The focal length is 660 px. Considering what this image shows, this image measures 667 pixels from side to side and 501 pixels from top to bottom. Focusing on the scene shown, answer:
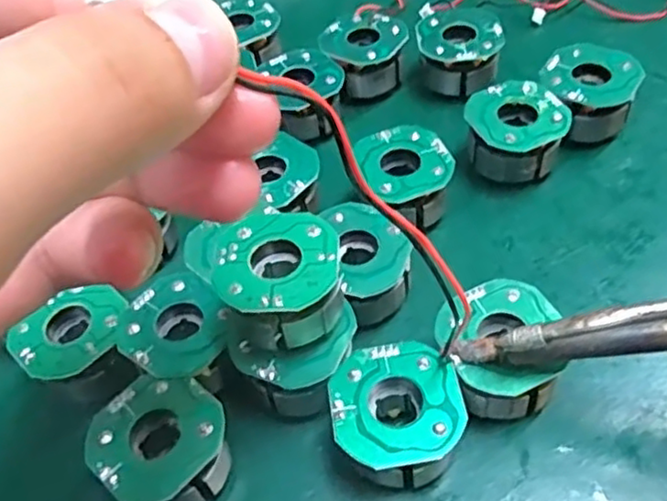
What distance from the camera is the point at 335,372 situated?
0.16 m

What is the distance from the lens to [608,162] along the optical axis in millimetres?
223

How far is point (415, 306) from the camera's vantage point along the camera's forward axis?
0.19 metres

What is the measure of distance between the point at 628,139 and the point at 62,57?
0.21 meters

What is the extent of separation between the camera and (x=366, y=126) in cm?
25.0

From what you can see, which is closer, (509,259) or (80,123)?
(80,123)

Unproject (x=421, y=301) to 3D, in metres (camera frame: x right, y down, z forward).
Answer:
(0.026, 0.015, 0.195)

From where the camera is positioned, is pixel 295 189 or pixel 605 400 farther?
pixel 295 189

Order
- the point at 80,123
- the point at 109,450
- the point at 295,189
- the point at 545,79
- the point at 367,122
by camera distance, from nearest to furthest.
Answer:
the point at 80,123
the point at 109,450
the point at 295,189
the point at 545,79
the point at 367,122

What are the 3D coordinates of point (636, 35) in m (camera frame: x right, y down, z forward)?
(0.119, -0.085, 0.262)

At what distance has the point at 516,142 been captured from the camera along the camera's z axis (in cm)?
20.3

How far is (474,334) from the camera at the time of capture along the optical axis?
16.3cm

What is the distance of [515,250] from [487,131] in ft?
0.12

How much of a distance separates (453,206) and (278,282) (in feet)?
0.28

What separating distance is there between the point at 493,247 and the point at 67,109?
162mm

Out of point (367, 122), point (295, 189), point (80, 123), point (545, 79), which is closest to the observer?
point (80, 123)

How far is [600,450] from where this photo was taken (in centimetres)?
16.4

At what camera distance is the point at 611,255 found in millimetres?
199

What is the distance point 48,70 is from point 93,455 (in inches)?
4.58

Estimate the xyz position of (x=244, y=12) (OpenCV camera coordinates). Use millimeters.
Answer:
(-36, -95, 265)

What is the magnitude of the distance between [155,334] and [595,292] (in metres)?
0.12

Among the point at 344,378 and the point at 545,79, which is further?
the point at 545,79

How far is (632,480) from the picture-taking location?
15.9 centimetres
